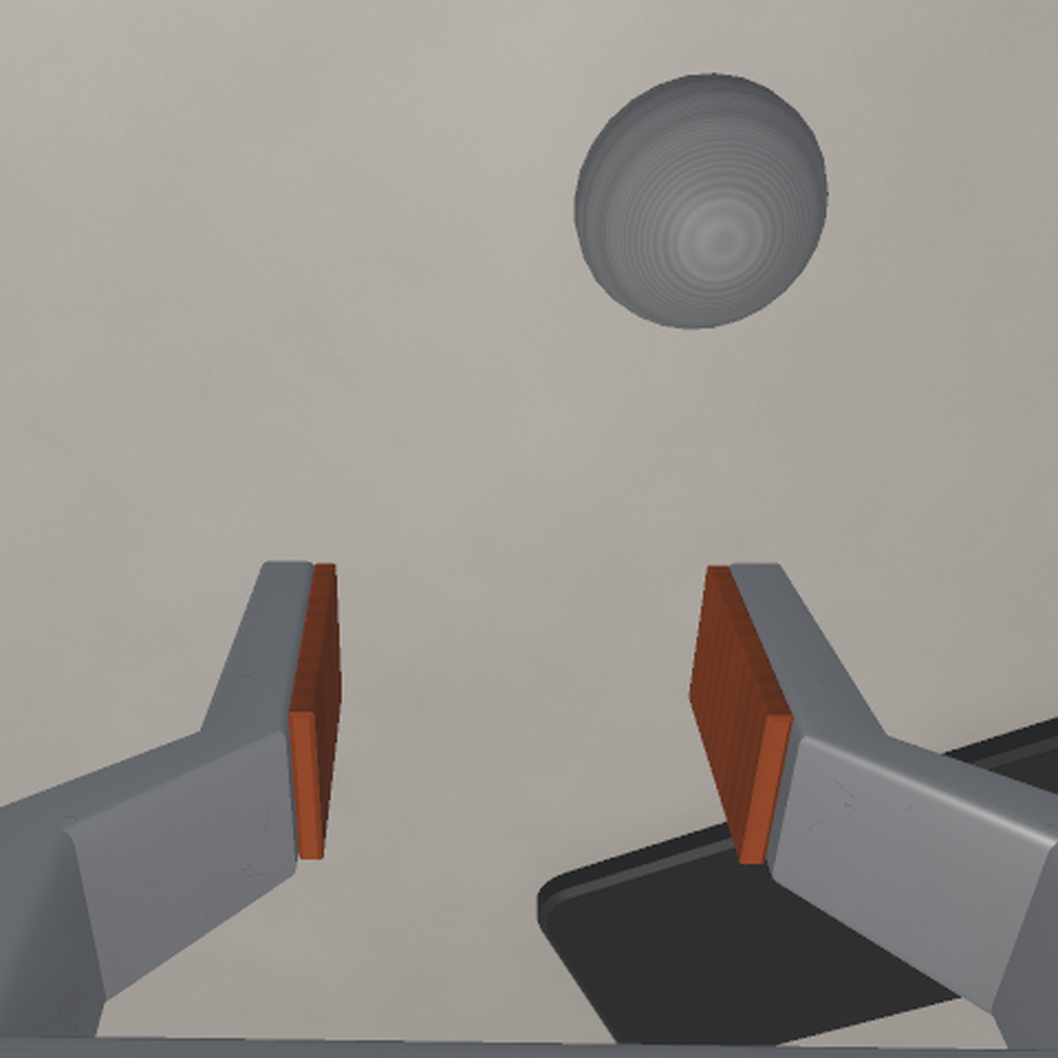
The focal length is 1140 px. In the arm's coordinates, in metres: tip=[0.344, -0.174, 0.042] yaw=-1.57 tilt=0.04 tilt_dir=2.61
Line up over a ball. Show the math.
Ball: pixel (702, 201)
Going straight down, the gripper lands at: (497, 349)
Error right in the image ~ 0.026 m
Error up in the image ~ 0.037 m
Image right, in the arm's axes = (cos(yaw), sin(yaw)) = (cos(-1.57), sin(-1.57)) = (0.001, -1.000)
Image up, in the arm's axes = (-sin(yaw), cos(yaw)) = (1.000, 0.001)
Move = error right * image right + error up * image up = 0.026 * (0.001, -1.000) + 0.037 * (1.000, 0.001) = (0.037, -0.026) m
Goal = tip + move = (0.344, -0.174) + (0.037, -0.026) = (0.381, -0.200) m
Distance to move = sqrt(0.037**2 + (-0.026)**2) = 0.045 m
Lined up before the move (within 0.02 m)? 0.045 >= 0.02, so no
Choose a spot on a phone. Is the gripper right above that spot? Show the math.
Phone: pixel (757, 942)
Going straight down, the gripper lands at: (497, 349)
Error right in the image ~ 0.068 m
Error up in the image ~ -0.149 m
Image right, in the arm's axes = (cos(yaw), sin(yaw)) = (cos(-1.57), sin(-1.57)) = (0.001, -1.000)
Image up, in the arm's axes = (-sin(yaw), cos(yaw)) = (1.000, 0.001)
Move = error right * image right + error up * image up = 0.068 * (0.001, -1.000) + (-0.149) * (1.000, 0.001) = (-0.149, -0.068) m
Goal = tip + move = (0.344, -0.174) + (-0.149, -0.068) = (0.195, -0.242) m
Distance to move = sqrt((-0.149)**2 + (-0.068)**2) = 0.164 m
Lined up (within 0.02 m)? 0.164 >= 0.02, so no
